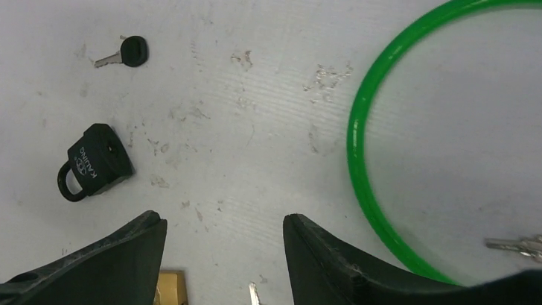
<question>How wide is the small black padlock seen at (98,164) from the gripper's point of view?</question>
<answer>5.3cm</answer>
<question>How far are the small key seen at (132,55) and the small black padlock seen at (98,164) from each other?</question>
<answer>10.5cm</answer>
